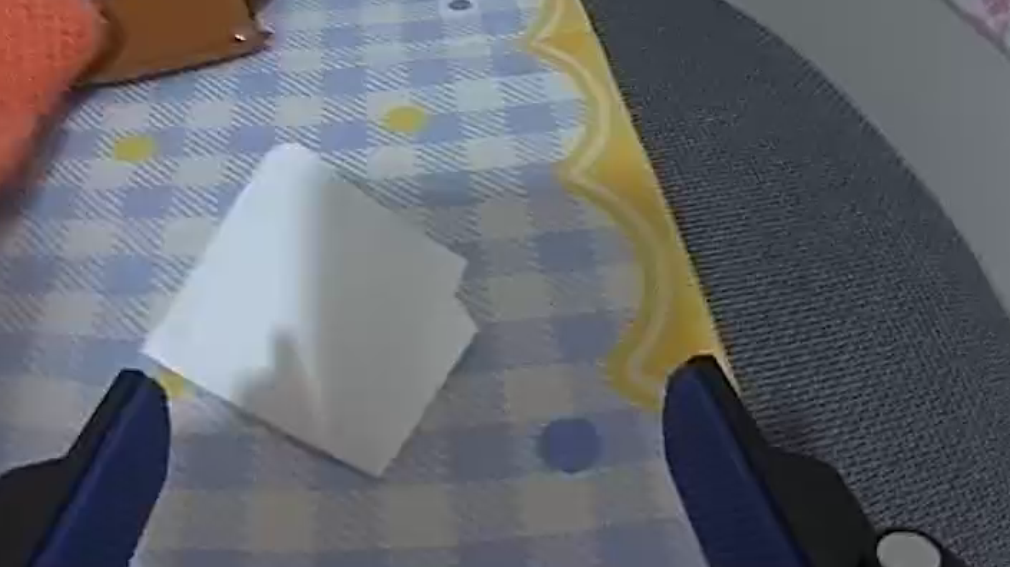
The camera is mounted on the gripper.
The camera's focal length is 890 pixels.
1. Robot gripper fingers open to 4cm: is the white folded paper at (311, 301) too wide to fit between them? (Y/N)
Y
2. Would you say the white folded paper at (311, 301) is farther from the viewer than the brown scrap, or closer to the viewer?
Closer
3. Vertically in the frame, which direction is the white folded paper at (311, 301) from the brown scrap: down or up?
Down
4. With the wrist camera held in place, toward which side should the brown scrap be moved to centre it horizontally in the image?
Right
